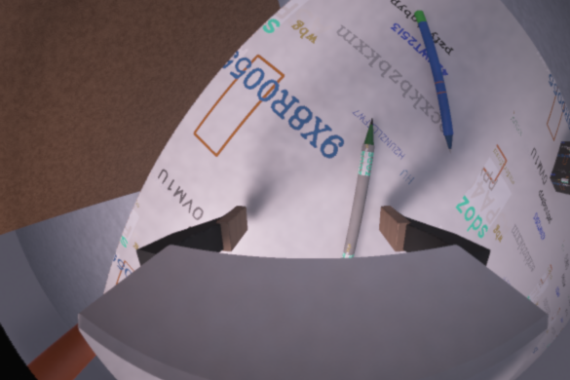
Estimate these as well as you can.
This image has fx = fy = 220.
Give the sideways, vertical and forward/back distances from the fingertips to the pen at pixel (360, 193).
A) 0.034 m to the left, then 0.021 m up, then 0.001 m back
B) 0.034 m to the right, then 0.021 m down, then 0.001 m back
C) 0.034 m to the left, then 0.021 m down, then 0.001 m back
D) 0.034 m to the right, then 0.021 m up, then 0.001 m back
D
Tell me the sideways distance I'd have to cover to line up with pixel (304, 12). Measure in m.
0.007 m to the left
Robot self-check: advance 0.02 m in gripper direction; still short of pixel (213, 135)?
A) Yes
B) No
B
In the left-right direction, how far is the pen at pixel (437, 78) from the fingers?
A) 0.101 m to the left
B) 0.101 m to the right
B
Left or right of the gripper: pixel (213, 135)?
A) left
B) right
A
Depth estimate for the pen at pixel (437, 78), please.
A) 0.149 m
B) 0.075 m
A
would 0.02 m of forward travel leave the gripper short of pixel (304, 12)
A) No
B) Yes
A
